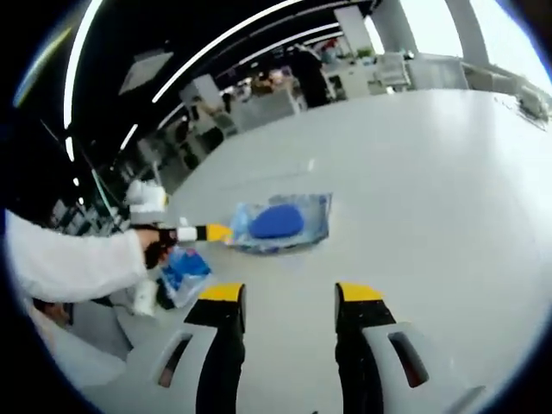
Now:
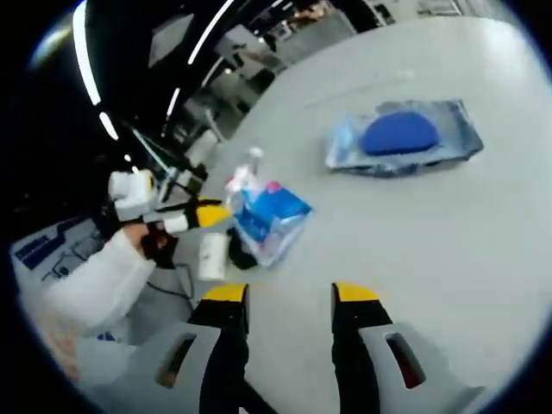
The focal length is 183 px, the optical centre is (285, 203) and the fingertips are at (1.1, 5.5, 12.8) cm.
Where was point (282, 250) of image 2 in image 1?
[189, 298]
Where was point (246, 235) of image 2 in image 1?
[168, 284]
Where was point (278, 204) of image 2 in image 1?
[191, 265]
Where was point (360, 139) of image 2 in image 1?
[250, 224]
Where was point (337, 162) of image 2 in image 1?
[231, 240]
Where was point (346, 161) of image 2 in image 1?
[237, 240]
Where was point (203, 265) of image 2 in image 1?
[140, 302]
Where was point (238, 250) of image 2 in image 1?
[163, 295]
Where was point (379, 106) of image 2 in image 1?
[271, 198]
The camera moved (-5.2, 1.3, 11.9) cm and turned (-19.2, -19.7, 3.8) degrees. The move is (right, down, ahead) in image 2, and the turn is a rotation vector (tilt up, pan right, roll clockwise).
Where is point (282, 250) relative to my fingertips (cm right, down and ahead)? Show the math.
In image 1: (189, 298)
Lens distortion: too large to triangulate
Depth by eye ~ 23.4 cm
Right of the camera ~ -0.4 cm
Down from the camera ~ 6.2 cm
Offset = (right, down, depth) - fingertips = (-0.4, 6.2, 23.4) - (1.1, 5.5, 12.8) = (-1.5, 0.7, 10.6) cm
Between the fingers? no
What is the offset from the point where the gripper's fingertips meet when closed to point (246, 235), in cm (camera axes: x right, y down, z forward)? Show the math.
In image 1: (168, 284)
Lens distortion: too large to triangulate
Depth by eye ~ 27.9 cm
Right of the camera ~ -6.1 cm
Down from the camera ~ 5.0 cm
Offset = (right, down, depth) - fingertips = (-6.1, 5.0, 27.9) - (1.1, 5.5, 12.8) = (-7.2, -0.5, 15.1) cm
Between the fingers? no
